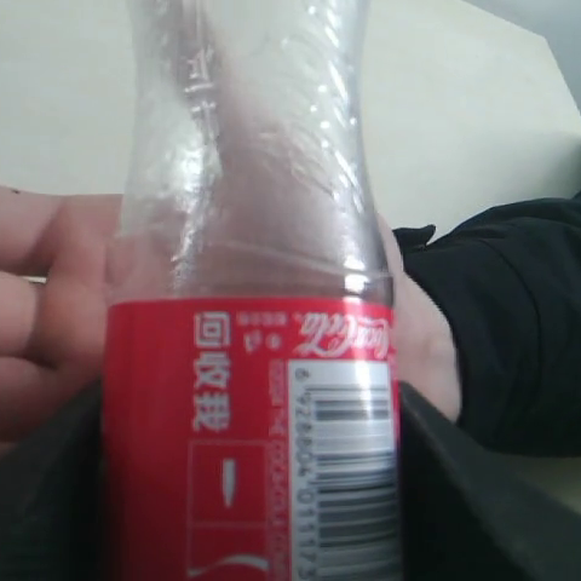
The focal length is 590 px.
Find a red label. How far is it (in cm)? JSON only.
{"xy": [251, 410], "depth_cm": 8.2}
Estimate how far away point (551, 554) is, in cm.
6.4
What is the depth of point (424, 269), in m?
0.23
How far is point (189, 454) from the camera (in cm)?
8.3
